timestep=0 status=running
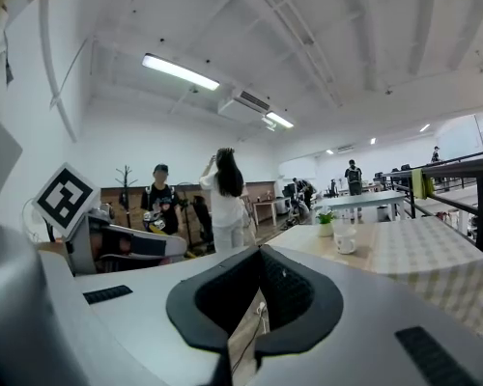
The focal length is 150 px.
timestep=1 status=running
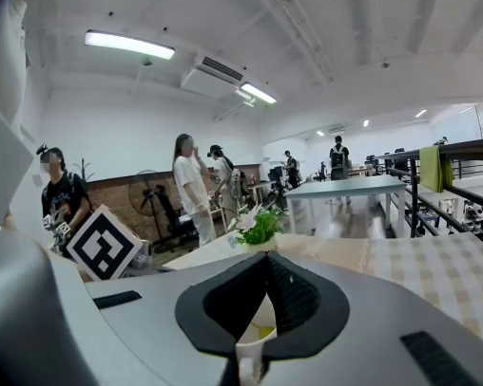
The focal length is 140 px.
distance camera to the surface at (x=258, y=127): 4.8 metres.
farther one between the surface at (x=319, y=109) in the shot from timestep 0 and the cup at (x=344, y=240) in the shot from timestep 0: The surface at (x=319, y=109) in the shot from timestep 0.
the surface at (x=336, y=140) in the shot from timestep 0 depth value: 3.8 metres.
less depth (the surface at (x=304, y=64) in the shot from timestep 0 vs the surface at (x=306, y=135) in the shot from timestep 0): The surface at (x=304, y=64) in the shot from timestep 0.
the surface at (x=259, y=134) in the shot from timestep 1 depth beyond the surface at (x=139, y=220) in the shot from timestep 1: 2.4 metres.
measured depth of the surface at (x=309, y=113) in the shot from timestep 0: 3.9 metres.
